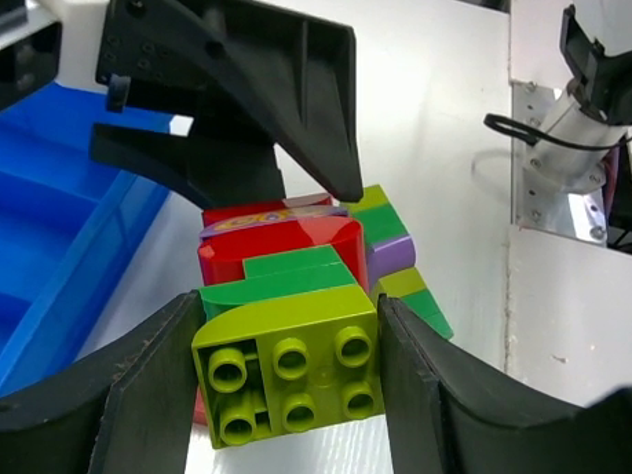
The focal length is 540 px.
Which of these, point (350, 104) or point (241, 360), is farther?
point (350, 104)

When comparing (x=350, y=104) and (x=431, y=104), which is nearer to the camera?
(x=350, y=104)

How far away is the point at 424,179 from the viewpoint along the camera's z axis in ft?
1.666

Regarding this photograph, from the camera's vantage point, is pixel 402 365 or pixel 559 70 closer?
pixel 402 365

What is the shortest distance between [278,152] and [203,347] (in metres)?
0.382

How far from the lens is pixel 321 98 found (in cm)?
23.1

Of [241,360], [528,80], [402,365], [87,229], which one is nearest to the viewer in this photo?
[402,365]

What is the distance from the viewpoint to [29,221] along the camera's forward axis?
41.9 cm

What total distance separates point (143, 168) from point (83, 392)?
20.9cm

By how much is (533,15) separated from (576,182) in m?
0.281

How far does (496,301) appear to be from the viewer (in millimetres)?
444

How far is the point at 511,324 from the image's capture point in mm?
430

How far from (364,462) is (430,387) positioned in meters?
0.301

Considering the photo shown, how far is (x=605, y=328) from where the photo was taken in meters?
0.437

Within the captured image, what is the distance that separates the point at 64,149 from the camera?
0.462 meters

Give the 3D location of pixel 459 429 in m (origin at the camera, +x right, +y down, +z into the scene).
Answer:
(0.019, 0.025, 0.071)

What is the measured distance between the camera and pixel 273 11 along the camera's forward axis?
22.3cm

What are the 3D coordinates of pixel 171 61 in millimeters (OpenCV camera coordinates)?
(-65, -79, 242)

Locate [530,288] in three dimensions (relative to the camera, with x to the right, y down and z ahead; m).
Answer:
(0.180, 0.043, 0.450)

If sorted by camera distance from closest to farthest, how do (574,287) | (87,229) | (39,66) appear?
(39,66) → (87,229) → (574,287)

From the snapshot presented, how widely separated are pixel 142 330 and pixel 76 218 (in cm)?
31.4

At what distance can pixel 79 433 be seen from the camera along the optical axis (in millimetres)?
71

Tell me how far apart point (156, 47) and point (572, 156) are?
0.399 meters
